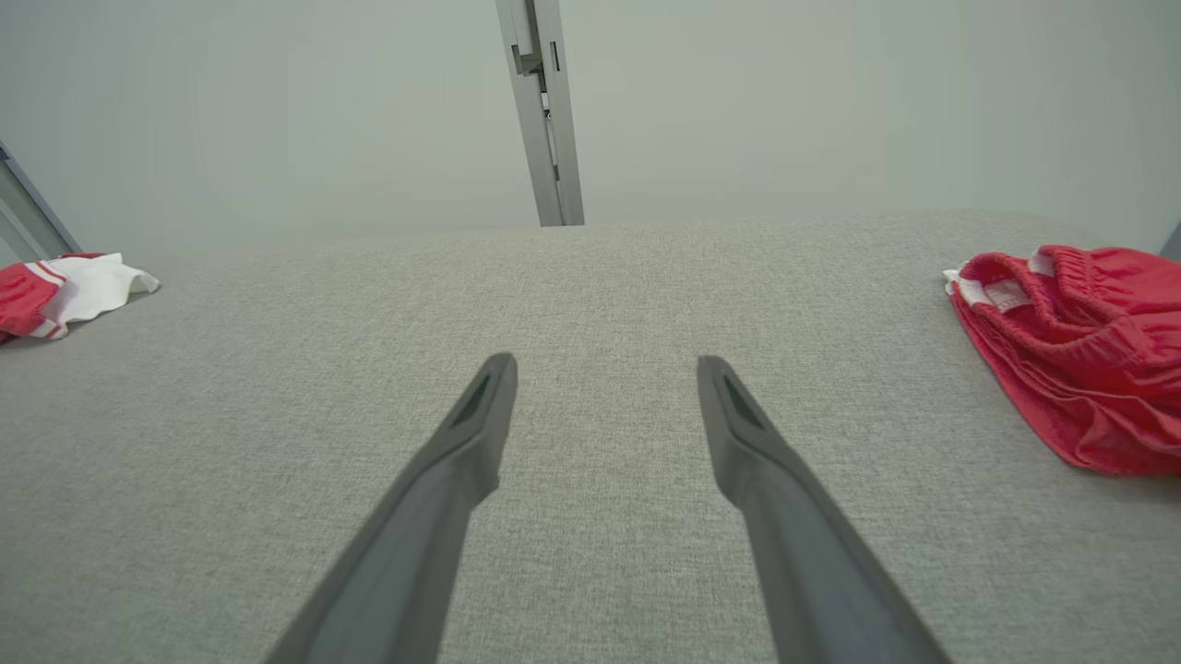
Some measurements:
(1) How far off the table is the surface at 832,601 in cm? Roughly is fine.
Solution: 11 cm
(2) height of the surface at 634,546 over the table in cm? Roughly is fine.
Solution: 0 cm
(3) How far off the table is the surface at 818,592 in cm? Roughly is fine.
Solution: 11 cm
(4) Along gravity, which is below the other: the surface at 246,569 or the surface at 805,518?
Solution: the surface at 246,569
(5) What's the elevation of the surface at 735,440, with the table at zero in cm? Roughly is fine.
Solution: 11 cm
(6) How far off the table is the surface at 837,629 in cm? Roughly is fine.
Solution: 11 cm
